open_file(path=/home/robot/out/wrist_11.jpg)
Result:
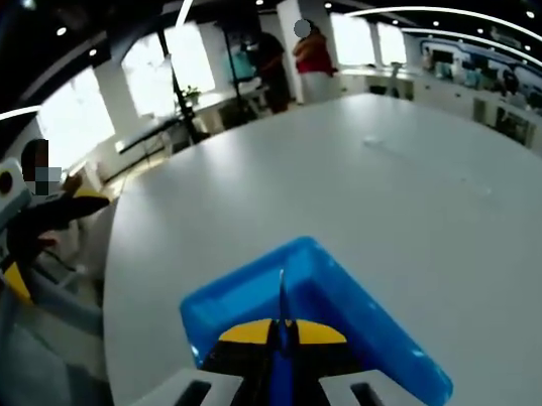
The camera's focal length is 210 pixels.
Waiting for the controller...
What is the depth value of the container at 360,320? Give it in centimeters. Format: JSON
{"estimate_cm": 13}
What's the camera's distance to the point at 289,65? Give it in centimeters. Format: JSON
{"estimate_cm": 340}
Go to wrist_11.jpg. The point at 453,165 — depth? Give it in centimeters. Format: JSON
{"estimate_cm": 30}
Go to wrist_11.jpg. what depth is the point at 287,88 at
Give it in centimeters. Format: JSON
{"estimate_cm": 227}
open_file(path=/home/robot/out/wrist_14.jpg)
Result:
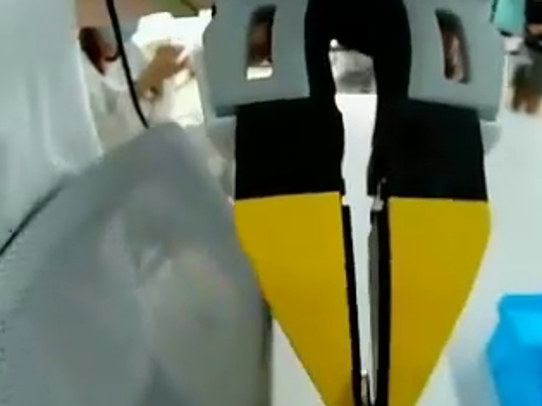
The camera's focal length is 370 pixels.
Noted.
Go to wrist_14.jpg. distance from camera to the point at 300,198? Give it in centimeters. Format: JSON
{"estimate_cm": 7}
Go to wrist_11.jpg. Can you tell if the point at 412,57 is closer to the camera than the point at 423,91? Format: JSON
{"estimate": false}
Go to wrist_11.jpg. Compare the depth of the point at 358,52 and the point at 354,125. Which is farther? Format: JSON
{"estimate": "point at 358,52"}
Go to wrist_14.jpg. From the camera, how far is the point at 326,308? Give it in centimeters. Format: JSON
{"estimate_cm": 7}
